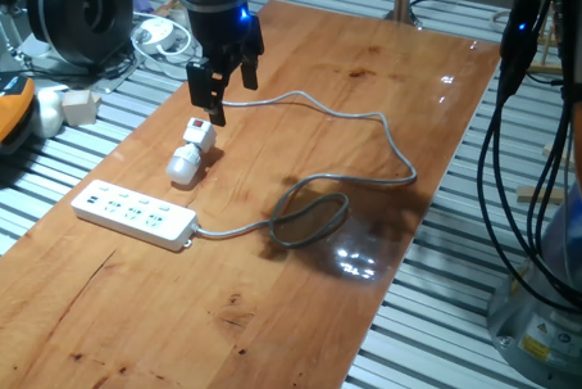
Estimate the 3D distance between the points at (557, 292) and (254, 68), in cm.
49.5
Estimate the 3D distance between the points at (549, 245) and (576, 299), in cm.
6.8
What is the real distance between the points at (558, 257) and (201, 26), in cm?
50.0
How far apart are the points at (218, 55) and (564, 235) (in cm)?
47.0
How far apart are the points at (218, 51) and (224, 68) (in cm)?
2.5
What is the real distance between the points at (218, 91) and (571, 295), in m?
0.50
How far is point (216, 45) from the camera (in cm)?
72.5
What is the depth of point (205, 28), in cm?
71.1
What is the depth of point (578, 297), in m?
0.67
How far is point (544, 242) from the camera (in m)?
0.70
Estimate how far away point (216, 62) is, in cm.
74.1
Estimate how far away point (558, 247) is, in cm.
68.1
